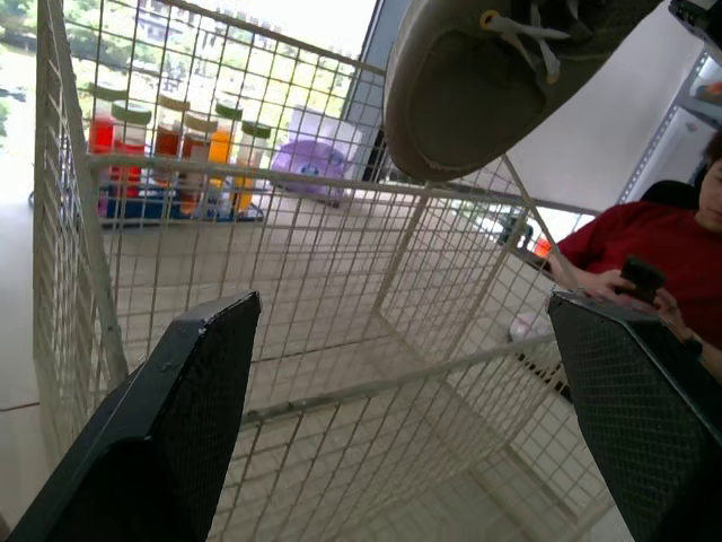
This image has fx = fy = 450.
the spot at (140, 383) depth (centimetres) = 6
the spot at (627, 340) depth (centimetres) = 7
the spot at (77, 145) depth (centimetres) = 13
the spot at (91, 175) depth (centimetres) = 13
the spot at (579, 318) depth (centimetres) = 9
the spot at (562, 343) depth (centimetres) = 10
